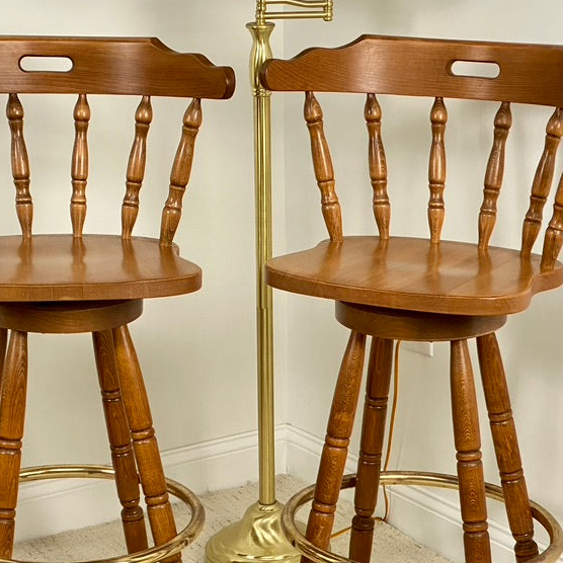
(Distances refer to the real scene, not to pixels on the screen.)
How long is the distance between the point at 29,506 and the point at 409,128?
3.64 feet

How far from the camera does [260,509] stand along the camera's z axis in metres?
2.43

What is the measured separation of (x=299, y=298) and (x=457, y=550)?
0.71 metres

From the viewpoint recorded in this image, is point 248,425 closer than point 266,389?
No

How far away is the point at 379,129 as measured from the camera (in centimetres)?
207

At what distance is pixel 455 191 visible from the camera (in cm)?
236

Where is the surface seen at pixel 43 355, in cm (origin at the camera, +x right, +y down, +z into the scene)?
(-50, 15, 254)

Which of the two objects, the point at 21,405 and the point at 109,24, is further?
the point at 109,24

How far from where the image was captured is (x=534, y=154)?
2185 millimetres

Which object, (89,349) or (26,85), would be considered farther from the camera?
(89,349)

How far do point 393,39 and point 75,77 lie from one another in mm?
534

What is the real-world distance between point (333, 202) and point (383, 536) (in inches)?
33.7

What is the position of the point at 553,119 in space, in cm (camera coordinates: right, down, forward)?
(41, -24, 188)

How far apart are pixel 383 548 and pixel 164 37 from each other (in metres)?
1.15

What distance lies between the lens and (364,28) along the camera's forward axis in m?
2.53

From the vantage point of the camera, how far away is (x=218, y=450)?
280 centimetres

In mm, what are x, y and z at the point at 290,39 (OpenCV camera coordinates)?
(19, -535, 2746)

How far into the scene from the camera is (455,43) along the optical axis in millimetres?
1995

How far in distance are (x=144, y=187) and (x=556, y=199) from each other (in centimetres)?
105

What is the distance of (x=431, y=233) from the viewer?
2075mm

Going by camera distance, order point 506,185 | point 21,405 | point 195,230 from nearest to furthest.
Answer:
point 21,405
point 506,185
point 195,230

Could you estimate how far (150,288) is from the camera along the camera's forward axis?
1.79 metres

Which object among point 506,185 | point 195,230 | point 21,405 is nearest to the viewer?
point 21,405
